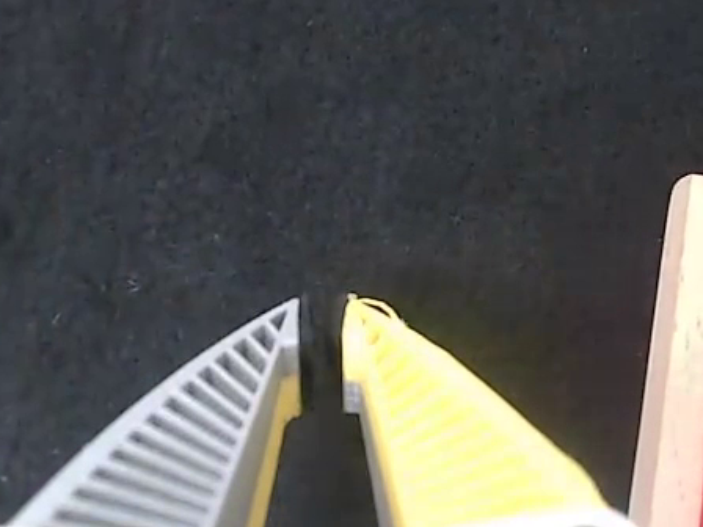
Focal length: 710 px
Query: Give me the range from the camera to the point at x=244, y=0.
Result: Around 0.159 meters
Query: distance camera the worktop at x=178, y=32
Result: Around 0.158 meters
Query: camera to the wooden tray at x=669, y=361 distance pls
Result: Around 0.144 meters
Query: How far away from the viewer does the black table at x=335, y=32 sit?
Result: Around 0.159 meters
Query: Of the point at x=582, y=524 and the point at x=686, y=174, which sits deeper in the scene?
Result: The point at x=686, y=174
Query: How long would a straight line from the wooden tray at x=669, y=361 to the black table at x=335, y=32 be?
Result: Around 0.099 meters
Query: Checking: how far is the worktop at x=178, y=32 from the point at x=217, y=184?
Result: Around 0.037 meters
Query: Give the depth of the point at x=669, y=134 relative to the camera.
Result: Around 0.159 meters
